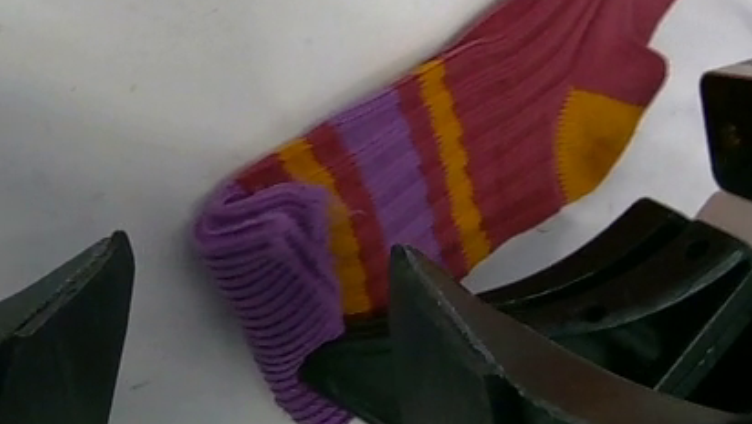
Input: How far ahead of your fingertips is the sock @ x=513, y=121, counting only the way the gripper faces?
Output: Something like 9 centimetres.
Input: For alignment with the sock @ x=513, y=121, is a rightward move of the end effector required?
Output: yes
